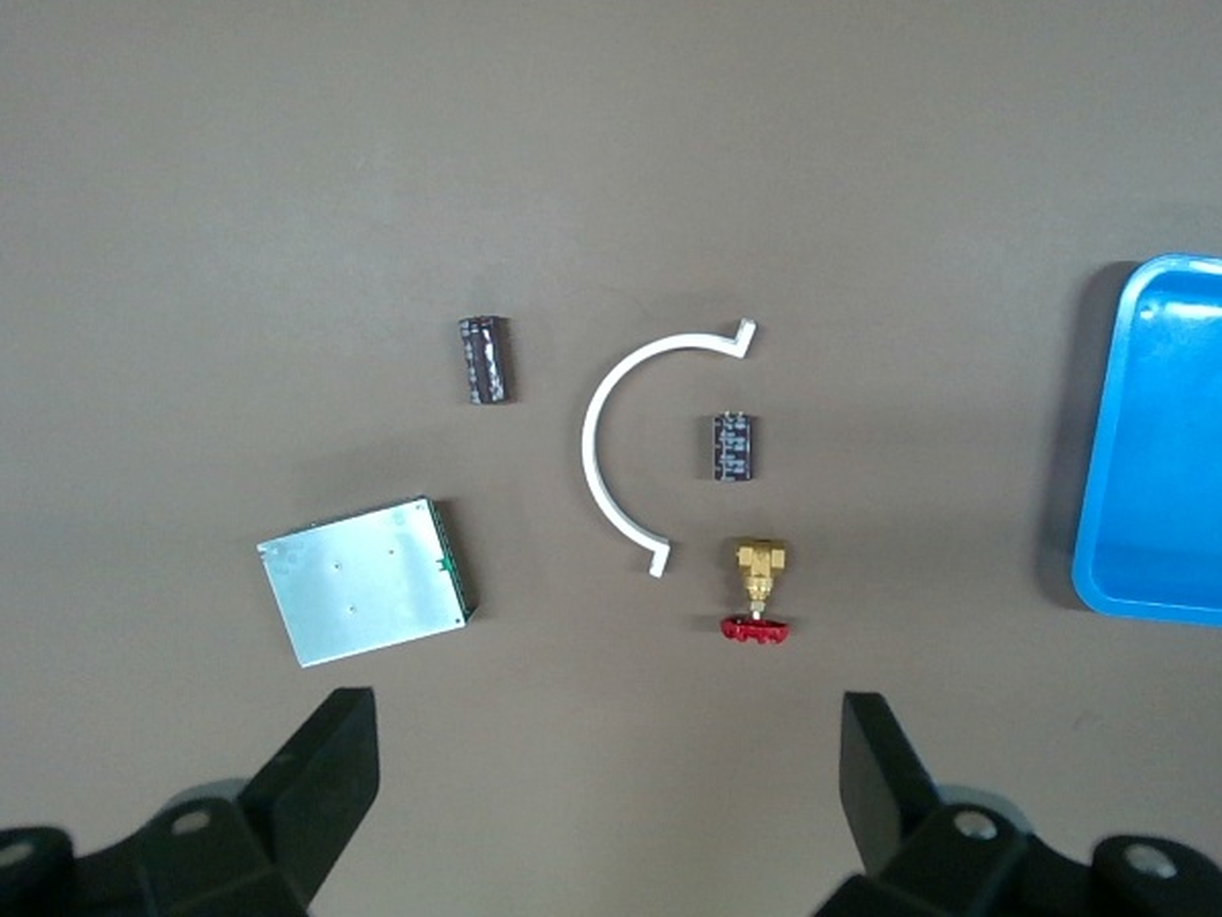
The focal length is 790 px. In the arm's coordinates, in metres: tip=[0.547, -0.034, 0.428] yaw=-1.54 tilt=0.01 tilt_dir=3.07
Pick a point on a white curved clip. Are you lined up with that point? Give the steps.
White curved clip: at (689, 341)
Where the gripper would land: (646, 464)
Error right in the image ≈ 0.034 m
Error up in the image ≈ 0.091 m
Image right, in the arm's axes = (cos(yaw), sin(yaw)) = (cos(-1.54), sin(-1.54)) = (0.031, -1.000)
Image up, in the arm's axes = (-sin(yaw), cos(yaw)) = (1.000, 0.031)
Move = error right × image right + error up × image up = 0.034 × (0.031, -1.000) + 0.091 × (1.000, 0.031) = (0.092, -0.031) m
Target = tip + move = (0.547, -0.034) + (0.092, -0.031) = (0.639, -0.065) m
Distance to move = √(0.092² + (-0.031)²) = 0.097 m
Lined up (within 0.02 m)? 0.097 ≥ 0.02, so no
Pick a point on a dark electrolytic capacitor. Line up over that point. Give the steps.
Dark electrolytic capacitor: at (481, 331)
Where the gripper would land: (646, 464)
Error right in the image ≈ -0.114 m
Error up in the image ≈ 0.102 m
Image right, in the arm's axes = (cos(yaw), sin(yaw)) = (cos(-1.54), sin(-1.54)) = (0.031, -1.000)
Image up, in the arm's axes = (-sin(yaw), cos(yaw)) = (1.000, 0.031)
Move = error right × image right + error up × image up = -0.114 × (0.031, -1.000) + 0.102 × (1.000, 0.031) = (0.098, 0.117) m
Target = tip + move = (0.547, -0.034) + (0.098, 0.117) = (0.645, 0.083) m
Distance to move = √(0.098² + 0.117²) = 0.153 m
Lined up before the move (within 0.02 m)? 0.153 ≥ 0.02, so no
